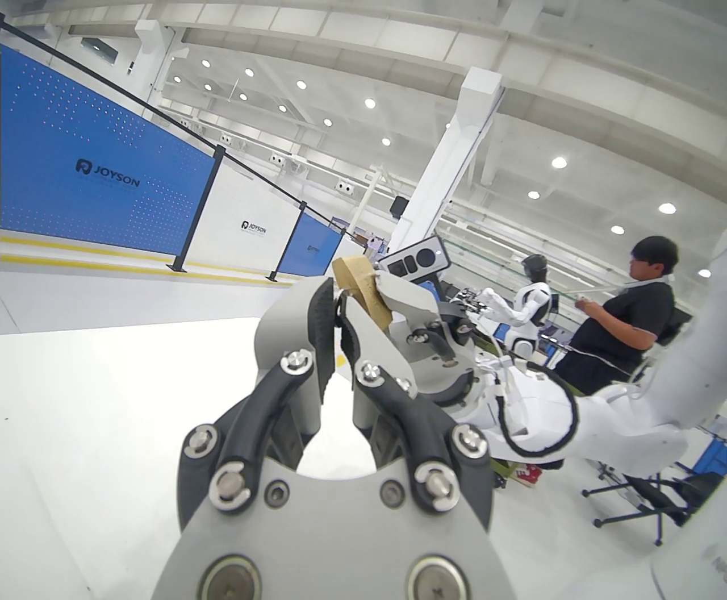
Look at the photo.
What's the z-distance of the spot at (80, 236) from the camera? I need it in mm. Answer: 1650 millimeters.
How far from the camera would you say the spot at (335, 391) is? I need it in mm. Answer: 621 millimeters.
In terms of depth, which comes first from the camera: the spot at (54, 424) or the spot at (82, 544)? Answer: The spot at (82, 544).
Give me the depth of the spot at (76, 92). I need it in mm. Answer: 1273 millimeters.
Can you tell how far the spot at (205, 347) is from the camera? I need it in mm. Answer: 531 millimeters.
How far is the spot at (47, 307) from me, looking through this camera? I need it in mm. Answer: 1176 millimeters.
